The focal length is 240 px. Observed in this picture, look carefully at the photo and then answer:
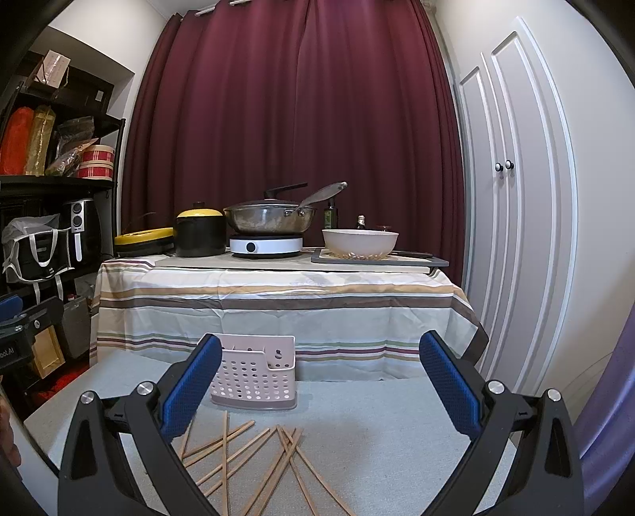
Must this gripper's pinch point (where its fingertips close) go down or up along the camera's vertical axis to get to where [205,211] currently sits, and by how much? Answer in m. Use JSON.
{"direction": "up", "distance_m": 0.236}

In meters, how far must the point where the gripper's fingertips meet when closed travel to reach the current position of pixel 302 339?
0.511

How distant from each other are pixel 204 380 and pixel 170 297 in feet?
2.151

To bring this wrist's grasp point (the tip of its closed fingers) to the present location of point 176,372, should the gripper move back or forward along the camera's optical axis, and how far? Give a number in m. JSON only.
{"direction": "back", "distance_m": 0.054}

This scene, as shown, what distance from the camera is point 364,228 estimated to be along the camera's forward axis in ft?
3.275

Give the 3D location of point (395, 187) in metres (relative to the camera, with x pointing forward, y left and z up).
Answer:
(1.046, -0.352, 0.375)

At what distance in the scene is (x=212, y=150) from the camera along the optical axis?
1.039m

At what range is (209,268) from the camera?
0.691m

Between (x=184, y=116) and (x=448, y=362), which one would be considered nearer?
(x=448, y=362)

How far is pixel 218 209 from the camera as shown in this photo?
1114 mm

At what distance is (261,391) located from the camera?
41.8 cm

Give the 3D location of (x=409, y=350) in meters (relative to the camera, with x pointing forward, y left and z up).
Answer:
(0.590, -0.240, -0.220)

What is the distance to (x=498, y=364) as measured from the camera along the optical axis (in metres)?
0.711

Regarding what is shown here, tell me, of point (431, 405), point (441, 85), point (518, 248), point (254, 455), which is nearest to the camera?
point (254, 455)

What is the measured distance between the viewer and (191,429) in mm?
333

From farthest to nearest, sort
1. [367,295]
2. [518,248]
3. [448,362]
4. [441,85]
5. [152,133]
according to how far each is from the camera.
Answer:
[152,133] > [441,85] > [518,248] > [367,295] > [448,362]

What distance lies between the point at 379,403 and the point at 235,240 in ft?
2.011

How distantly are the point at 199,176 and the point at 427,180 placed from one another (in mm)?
1084

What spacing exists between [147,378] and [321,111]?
1221 millimetres

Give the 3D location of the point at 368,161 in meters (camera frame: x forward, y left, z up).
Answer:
(1.042, -0.230, 0.496)

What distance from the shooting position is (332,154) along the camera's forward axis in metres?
1.022

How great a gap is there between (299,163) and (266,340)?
839 mm

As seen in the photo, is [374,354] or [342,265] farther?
[342,265]

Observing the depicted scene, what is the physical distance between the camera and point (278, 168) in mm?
1079

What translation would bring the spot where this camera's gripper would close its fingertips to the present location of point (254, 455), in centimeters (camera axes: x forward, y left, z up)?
(17.4, 11.0, -27.5)

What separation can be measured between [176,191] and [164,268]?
0.619m
